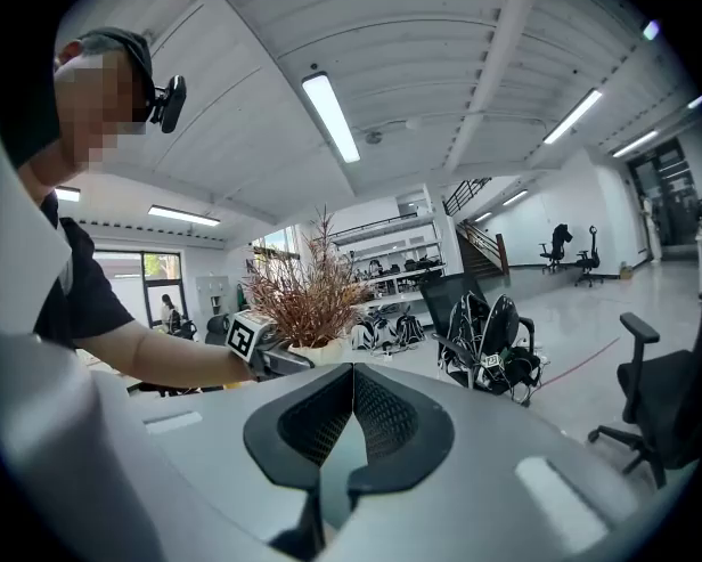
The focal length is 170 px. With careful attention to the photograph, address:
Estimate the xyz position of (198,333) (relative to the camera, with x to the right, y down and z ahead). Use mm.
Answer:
(-3365, 1166, 2979)

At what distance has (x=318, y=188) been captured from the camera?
9.620ft

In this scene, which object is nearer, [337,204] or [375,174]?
[375,174]

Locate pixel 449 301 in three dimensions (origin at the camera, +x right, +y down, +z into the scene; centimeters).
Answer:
(66.5, 14.0, 105.6)

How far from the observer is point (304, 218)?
11.718ft

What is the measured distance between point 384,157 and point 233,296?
16.085ft

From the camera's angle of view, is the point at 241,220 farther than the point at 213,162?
Yes

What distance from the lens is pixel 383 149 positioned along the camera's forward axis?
2.16 metres

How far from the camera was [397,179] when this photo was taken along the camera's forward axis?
3017 millimetres

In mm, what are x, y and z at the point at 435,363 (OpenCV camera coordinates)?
(938, 914, 1678)

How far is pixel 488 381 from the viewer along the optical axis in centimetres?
61.6

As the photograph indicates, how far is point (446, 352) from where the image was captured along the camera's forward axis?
922mm

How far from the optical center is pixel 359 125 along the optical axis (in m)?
1.65

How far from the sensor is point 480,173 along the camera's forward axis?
8.517 ft

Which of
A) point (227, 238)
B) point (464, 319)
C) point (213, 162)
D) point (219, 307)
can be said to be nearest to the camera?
point (464, 319)

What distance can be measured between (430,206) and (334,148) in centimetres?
199.3

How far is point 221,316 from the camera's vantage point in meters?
1.23

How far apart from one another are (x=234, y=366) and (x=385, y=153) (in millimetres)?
3009

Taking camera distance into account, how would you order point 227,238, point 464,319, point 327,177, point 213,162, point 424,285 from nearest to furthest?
point 464,319, point 424,285, point 213,162, point 327,177, point 227,238

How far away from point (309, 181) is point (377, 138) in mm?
1527

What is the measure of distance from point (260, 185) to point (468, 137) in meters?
3.21

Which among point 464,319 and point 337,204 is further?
point 337,204

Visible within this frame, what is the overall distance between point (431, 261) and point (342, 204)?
208.9 centimetres
